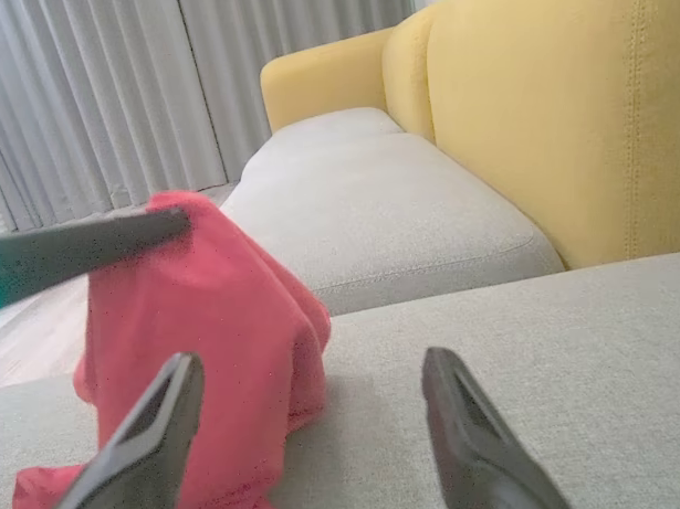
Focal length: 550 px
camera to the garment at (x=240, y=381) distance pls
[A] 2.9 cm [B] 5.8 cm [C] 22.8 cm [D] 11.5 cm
C

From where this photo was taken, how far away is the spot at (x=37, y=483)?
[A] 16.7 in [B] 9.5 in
B

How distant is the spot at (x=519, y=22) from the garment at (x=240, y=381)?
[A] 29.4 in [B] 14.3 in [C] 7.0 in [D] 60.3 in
A

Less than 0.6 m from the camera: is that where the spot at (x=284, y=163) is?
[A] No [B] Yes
A

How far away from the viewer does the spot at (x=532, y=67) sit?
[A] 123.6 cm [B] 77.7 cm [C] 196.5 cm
B

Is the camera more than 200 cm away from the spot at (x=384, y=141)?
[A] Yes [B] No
B

